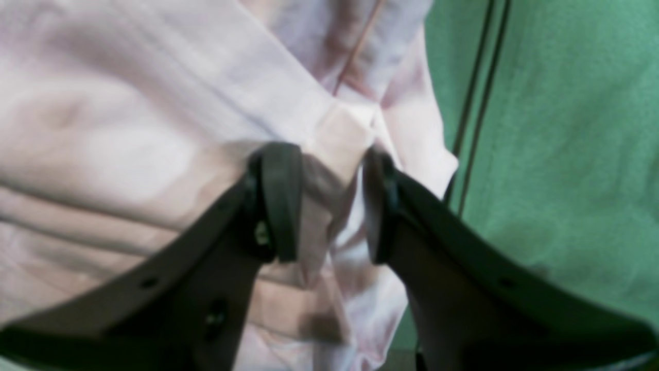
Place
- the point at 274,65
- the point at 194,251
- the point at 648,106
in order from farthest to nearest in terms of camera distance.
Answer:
the point at 648,106
the point at 274,65
the point at 194,251

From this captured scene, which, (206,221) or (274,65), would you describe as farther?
(274,65)

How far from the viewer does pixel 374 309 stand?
4.81 inches

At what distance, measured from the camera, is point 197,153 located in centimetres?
11.0

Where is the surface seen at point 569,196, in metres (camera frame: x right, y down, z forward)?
(0.113, 0.005, 0.132)

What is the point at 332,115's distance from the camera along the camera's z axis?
0.107 m

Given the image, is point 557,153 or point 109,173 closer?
point 109,173

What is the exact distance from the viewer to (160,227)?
113 millimetres

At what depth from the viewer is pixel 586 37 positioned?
11.9cm

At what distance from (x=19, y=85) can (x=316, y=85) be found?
0.359 ft

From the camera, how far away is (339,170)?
0.103m

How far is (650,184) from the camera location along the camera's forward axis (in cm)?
13.2

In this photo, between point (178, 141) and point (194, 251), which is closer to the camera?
point (194, 251)

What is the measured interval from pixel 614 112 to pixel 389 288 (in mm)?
129

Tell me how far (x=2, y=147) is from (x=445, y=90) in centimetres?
17.3

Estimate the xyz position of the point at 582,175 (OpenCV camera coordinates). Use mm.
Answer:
(117, -5, 130)

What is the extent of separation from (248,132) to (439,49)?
8.5 cm

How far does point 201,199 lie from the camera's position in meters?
0.111

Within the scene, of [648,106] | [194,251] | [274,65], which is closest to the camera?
[194,251]

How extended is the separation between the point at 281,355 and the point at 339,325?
0.030 m

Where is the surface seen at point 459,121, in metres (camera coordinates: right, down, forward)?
(0.056, -0.028, 0.122)

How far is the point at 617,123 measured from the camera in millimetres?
126

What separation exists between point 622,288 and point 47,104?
0.271m
